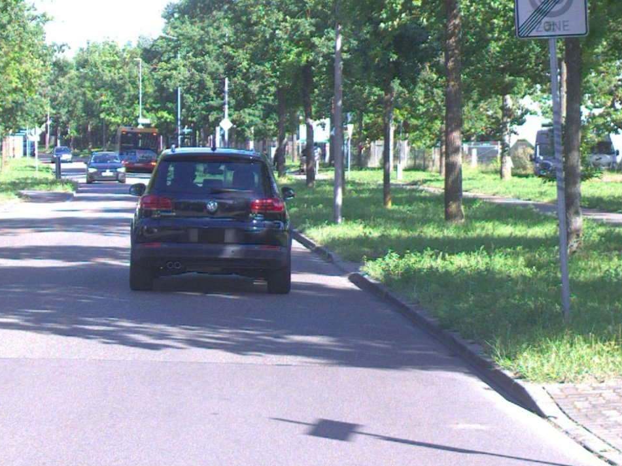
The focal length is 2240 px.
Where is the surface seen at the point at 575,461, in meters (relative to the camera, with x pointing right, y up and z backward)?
(1.43, -1.22, -12.11)

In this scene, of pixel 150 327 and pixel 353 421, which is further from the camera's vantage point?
pixel 150 327

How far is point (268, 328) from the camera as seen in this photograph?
2071 centimetres

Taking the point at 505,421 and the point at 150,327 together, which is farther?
the point at 150,327

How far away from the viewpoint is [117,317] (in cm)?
2130

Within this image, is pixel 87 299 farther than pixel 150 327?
Yes

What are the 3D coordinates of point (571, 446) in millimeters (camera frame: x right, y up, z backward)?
(1488, -1213, -12834)

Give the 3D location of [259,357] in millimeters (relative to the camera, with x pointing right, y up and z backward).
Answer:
(-406, -980, -17795)

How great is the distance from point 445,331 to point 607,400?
629cm

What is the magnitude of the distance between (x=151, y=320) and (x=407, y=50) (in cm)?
2925

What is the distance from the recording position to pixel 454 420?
46.0 ft

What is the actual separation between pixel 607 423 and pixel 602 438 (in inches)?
23.0

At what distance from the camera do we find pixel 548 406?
14.6m

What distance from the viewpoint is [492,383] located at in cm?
1626

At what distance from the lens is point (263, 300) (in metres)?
24.6

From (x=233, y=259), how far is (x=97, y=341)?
5.65 meters

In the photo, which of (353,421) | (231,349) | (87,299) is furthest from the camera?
(87,299)

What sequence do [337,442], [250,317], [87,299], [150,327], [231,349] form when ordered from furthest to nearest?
[87,299]
[250,317]
[150,327]
[231,349]
[337,442]

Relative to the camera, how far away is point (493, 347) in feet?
58.8

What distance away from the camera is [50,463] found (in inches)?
447

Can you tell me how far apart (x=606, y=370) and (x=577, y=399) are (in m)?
0.76

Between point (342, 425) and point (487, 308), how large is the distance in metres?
7.03

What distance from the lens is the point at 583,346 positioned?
16236 millimetres
